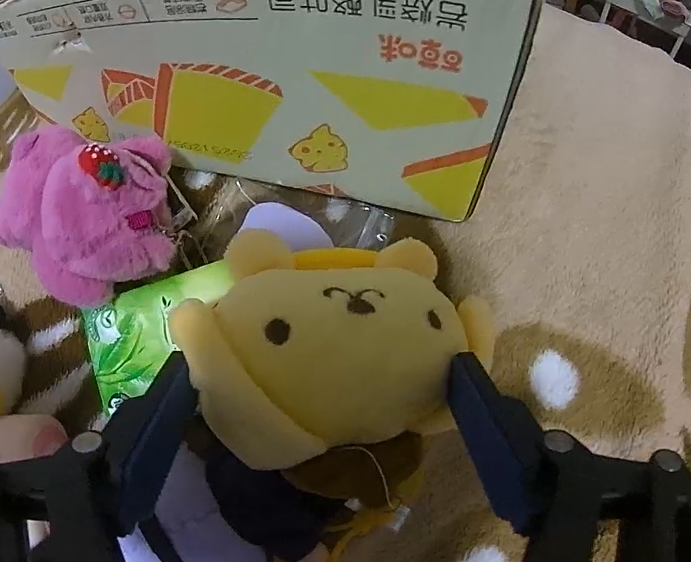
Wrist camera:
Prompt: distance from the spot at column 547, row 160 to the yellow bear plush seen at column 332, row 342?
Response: 16.2 centimetres

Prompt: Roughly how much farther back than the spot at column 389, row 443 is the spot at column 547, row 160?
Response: 7.9 centimetres

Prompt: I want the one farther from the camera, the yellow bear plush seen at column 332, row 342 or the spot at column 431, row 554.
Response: The spot at column 431, row 554

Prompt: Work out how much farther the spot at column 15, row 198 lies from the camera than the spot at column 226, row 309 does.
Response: 2.0 centimetres

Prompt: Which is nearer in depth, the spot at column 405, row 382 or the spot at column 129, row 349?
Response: The spot at column 405, row 382

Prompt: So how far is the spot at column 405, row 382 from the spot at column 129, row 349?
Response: 9.8 centimetres

